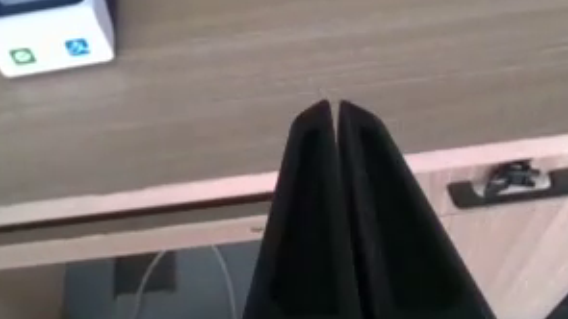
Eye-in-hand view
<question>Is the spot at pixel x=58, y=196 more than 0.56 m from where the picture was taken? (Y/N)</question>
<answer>N</answer>
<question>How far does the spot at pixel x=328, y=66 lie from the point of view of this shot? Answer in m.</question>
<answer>0.482 m</answer>
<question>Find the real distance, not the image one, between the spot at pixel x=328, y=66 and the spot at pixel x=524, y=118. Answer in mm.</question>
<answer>147 mm</answer>
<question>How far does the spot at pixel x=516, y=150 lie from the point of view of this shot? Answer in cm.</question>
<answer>44.7 cm</answer>
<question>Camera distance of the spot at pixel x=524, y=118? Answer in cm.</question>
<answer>44.6 cm</answer>
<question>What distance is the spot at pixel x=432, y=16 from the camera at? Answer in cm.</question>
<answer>50.1 cm</answer>
